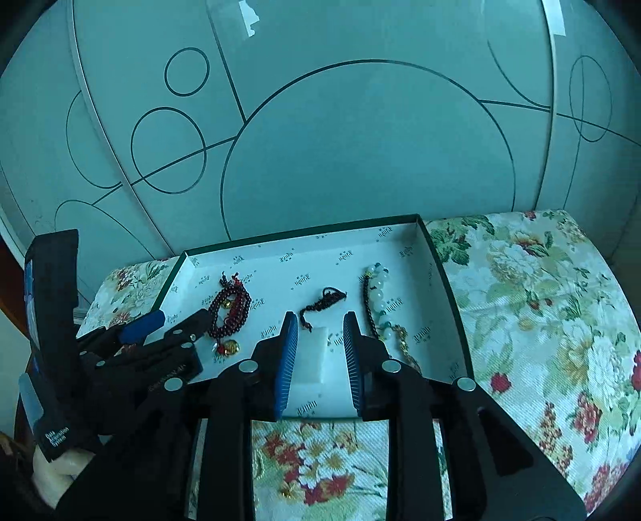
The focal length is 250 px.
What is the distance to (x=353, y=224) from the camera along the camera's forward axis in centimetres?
29.2

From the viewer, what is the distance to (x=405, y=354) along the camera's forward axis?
0.193 meters

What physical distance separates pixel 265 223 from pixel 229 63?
25.3cm

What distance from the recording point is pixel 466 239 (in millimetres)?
277

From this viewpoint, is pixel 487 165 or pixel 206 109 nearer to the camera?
pixel 206 109

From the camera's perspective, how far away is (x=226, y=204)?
36.9 centimetres

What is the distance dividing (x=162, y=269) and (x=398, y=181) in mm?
423

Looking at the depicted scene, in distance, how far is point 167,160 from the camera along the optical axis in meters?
0.312

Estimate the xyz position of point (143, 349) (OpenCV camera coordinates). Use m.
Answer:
(-0.110, 0.056, 0.116)

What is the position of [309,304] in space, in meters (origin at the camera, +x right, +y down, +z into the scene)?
(-0.013, 0.049, 0.260)

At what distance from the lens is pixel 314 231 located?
11.89 inches

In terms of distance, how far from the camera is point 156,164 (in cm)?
31.5

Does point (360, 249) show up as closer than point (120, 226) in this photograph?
Yes

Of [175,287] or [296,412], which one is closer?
[296,412]

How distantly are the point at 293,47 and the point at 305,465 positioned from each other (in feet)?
1.360

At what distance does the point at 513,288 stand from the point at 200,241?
0.491 metres

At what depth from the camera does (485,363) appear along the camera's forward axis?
16.7 centimetres
